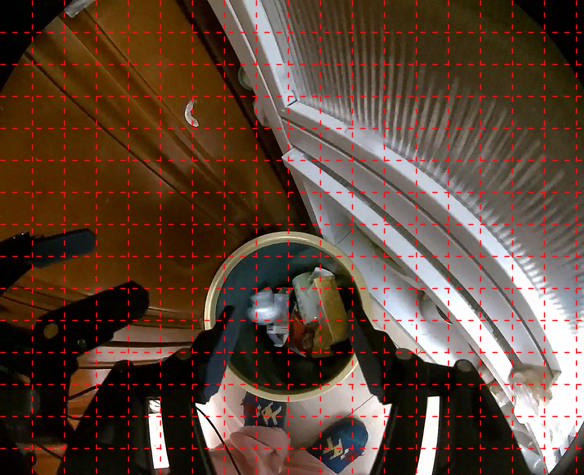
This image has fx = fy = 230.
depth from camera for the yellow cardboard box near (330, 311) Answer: About 35.8 cm.
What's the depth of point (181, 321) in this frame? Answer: About 35.5 cm.
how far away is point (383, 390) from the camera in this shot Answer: About 6.4 cm.
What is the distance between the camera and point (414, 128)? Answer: About 6.8 cm.
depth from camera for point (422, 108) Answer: About 5.7 cm.
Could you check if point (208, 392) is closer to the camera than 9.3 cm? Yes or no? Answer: Yes.
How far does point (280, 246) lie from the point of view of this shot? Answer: About 31.7 cm.
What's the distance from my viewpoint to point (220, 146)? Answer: About 18.5 cm.
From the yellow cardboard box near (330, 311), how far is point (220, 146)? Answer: About 29.2 cm.
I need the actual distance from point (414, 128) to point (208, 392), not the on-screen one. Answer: About 12.6 cm.
